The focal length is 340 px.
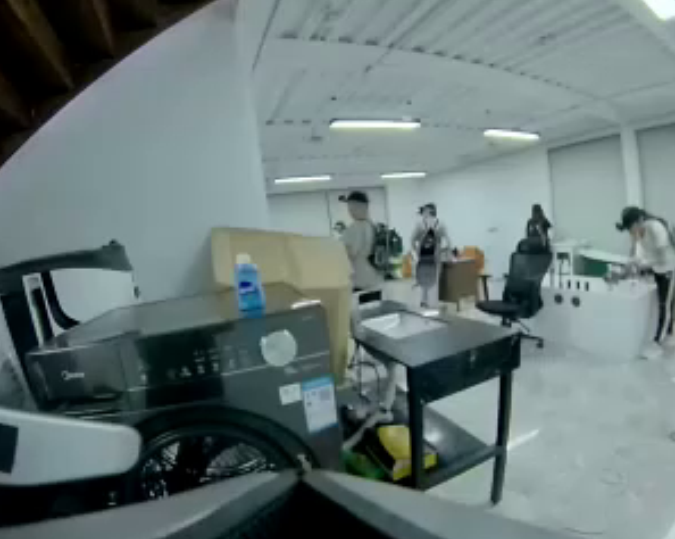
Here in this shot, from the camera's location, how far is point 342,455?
2.128ft

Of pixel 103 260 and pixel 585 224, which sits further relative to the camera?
pixel 585 224

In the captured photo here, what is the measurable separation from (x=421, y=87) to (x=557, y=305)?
2733 mm

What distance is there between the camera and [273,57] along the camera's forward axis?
267.3cm

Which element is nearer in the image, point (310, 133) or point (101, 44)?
point (101, 44)

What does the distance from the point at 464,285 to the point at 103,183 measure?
14.572 feet

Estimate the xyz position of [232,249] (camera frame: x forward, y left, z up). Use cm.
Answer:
(123.6, 38.7, 8.0)

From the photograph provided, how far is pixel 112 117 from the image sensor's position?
4.797 feet

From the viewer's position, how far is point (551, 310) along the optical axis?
322.1 centimetres

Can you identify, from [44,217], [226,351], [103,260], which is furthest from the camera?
[44,217]

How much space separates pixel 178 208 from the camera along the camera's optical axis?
1742 mm

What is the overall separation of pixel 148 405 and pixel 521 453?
6.469 ft

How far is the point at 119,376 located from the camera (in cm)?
51.2

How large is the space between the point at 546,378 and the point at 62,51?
379.2 cm

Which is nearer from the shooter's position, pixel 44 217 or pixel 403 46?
pixel 44 217

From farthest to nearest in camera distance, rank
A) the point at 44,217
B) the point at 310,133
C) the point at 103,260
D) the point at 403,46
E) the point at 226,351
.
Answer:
the point at 310,133 > the point at 403,46 > the point at 44,217 > the point at 103,260 > the point at 226,351

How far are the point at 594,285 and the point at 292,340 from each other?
3548 mm

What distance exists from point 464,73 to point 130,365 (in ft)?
12.983

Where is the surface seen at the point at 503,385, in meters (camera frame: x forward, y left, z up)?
(1.237, -0.657, -0.443)

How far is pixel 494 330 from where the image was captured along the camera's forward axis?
1.252 m

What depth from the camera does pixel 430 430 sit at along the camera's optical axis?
4.792 feet

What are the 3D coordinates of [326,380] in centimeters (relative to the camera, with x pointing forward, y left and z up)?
(63.0, 2.0, -21.3)

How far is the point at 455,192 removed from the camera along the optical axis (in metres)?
5.852
